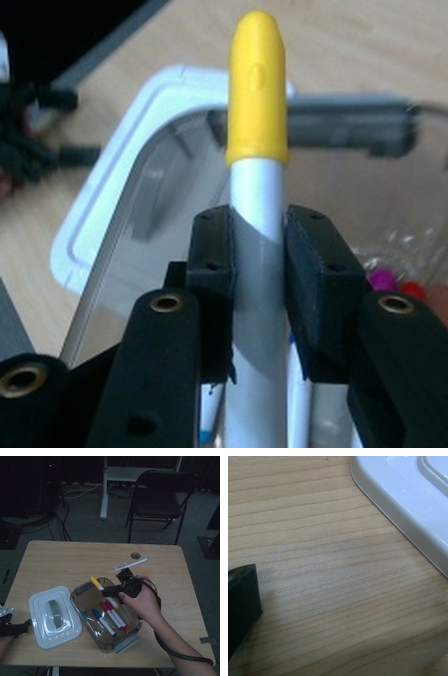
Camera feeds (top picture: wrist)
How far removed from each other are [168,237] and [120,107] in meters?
0.191

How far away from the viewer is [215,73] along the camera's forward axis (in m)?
0.394

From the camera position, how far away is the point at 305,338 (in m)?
0.081

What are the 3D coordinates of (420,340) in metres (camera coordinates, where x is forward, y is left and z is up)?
(0.062, -0.030, -0.018)

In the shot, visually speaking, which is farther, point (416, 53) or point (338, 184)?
point (416, 53)

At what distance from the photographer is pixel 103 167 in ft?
1.277

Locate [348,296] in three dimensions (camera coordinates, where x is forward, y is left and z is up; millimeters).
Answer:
(75, -23, -13)

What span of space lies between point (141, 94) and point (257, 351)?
37.0 cm

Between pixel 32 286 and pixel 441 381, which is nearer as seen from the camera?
pixel 441 381

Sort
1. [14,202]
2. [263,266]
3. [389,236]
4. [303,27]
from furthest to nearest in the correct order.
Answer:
[14,202] → [303,27] → [389,236] → [263,266]

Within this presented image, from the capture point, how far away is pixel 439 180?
185 millimetres

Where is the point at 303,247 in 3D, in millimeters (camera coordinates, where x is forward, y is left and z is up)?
(87, -17, -5)

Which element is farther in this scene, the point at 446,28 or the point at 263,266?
the point at 446,28

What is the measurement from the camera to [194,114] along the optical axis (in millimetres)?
212

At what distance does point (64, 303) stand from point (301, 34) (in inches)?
12.99

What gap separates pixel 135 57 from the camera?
46.0cm

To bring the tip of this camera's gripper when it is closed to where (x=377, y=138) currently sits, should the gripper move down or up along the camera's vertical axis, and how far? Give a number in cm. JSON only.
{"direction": "up", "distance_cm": 4.5}

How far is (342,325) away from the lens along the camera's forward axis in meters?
0.076

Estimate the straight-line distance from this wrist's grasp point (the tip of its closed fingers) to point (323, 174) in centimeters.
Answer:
22.0

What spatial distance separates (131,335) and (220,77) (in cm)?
36.1

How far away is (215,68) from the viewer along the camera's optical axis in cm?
40.8

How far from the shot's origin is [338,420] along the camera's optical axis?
0.236 metres

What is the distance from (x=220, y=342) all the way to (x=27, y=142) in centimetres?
34.3

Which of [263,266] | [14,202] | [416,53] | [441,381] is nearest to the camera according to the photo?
[441,381]

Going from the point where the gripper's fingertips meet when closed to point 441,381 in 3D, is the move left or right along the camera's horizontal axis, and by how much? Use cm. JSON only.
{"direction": "right", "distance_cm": 2.2}

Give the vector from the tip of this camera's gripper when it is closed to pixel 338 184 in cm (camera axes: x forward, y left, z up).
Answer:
(19.6, -8.0, 3.7)

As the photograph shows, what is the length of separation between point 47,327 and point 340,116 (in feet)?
0.965
